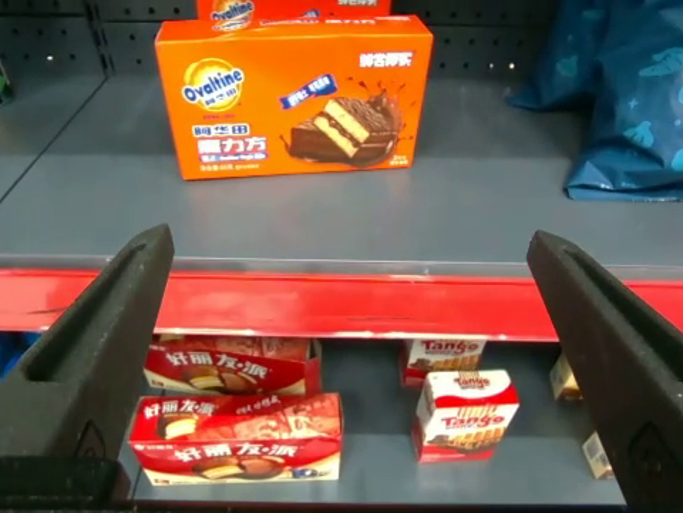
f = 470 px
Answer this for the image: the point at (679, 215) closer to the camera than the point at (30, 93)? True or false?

true

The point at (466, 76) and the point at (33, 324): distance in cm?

46.7 centimeters

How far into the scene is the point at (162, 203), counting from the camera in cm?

33.1 centimeters

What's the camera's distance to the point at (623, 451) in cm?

8.7 centimeters

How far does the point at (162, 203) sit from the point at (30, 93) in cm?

25.4 centimeters

